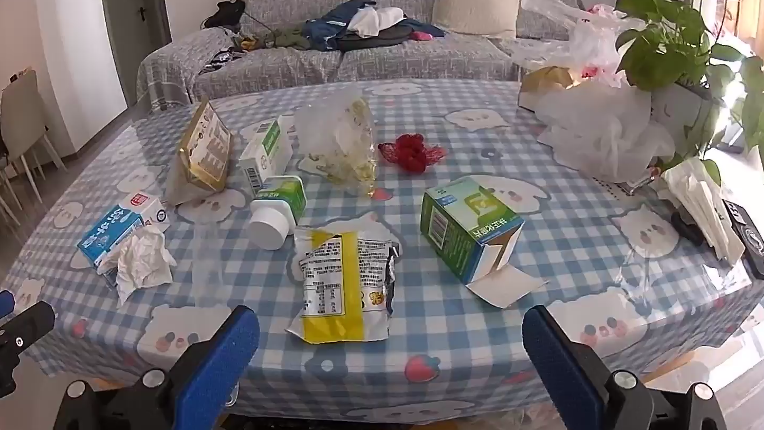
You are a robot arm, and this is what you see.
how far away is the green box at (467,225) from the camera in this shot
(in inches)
About 9.5 inches
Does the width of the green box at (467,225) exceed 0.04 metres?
Yes
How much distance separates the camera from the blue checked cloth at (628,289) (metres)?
About 0.240 metres
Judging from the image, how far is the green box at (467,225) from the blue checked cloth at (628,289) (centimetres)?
About 17.3 centimetres
